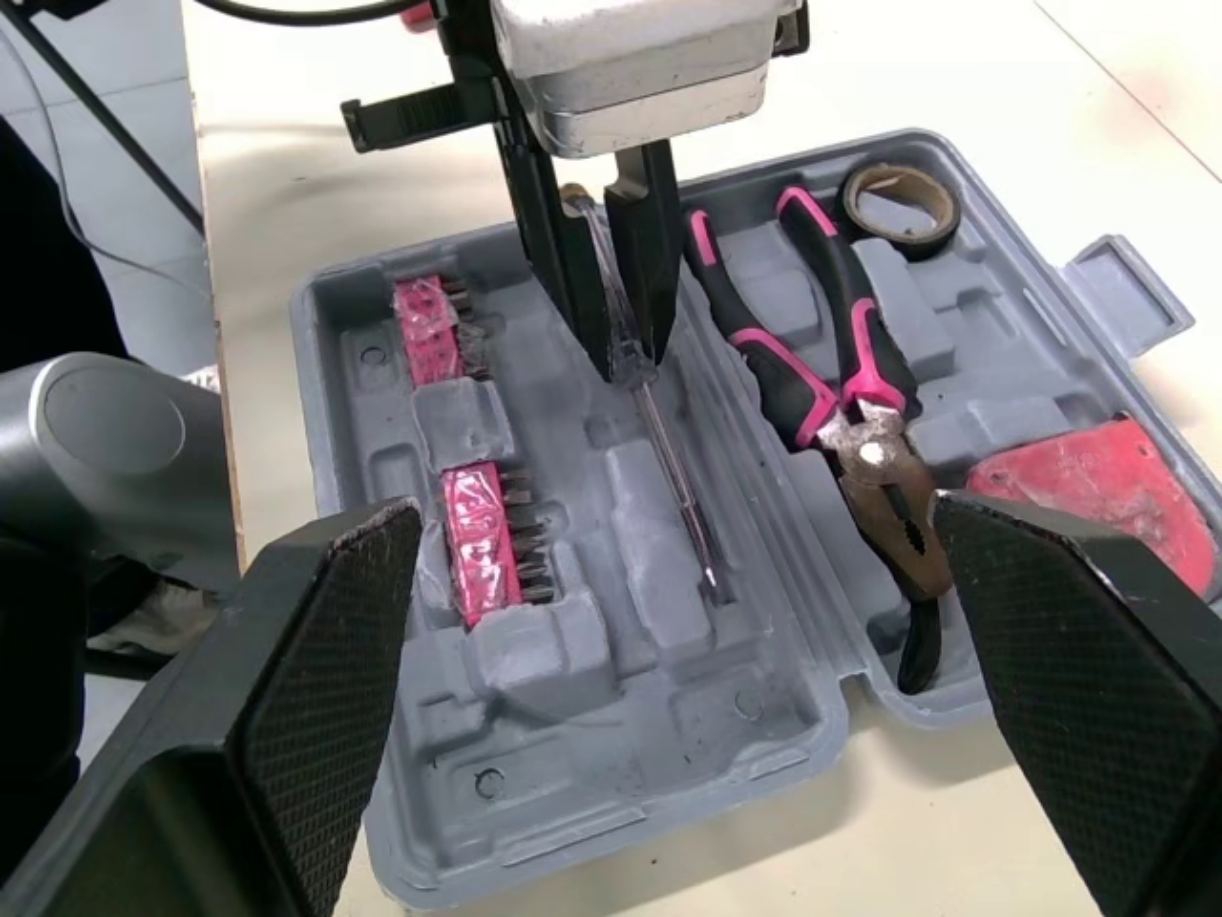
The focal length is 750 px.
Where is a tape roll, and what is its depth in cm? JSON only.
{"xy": [905, 186], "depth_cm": 27.4}
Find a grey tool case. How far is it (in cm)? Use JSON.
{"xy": [604, 717], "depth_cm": 19.4}
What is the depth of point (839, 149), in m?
0.271
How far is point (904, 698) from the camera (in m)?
0.182
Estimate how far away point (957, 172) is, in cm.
26.9
